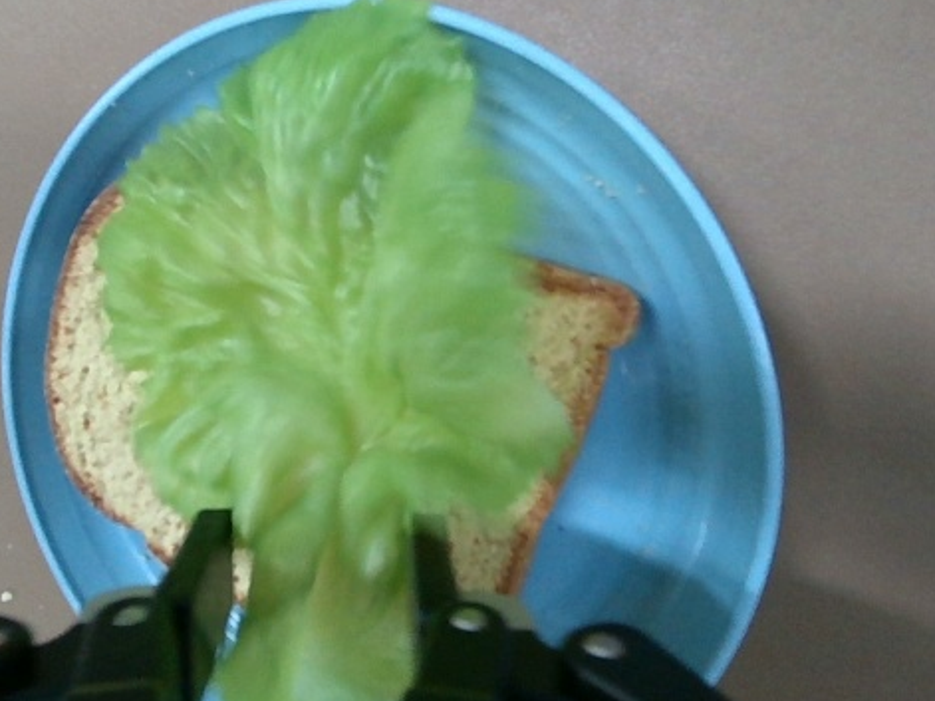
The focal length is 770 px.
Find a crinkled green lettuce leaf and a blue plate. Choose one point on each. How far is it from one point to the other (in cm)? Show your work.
Crinkled green lettuce leaf: pixel (328, 318), depth ≈ 15.6 cm
Blue plate: pixel (685, 398), depth ≈ 16.3 cm
Gap in the image plane ≈ 7.8 cm
Depth gap = 16.3 − 15.6 = 0.7 cm
Total distance = √(gap in the image plane² + depth gap²) = √(7.8² + 0.7²) = 7.8 cm
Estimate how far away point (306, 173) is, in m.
0.155
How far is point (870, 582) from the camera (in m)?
0.164
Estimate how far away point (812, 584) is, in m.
0.169
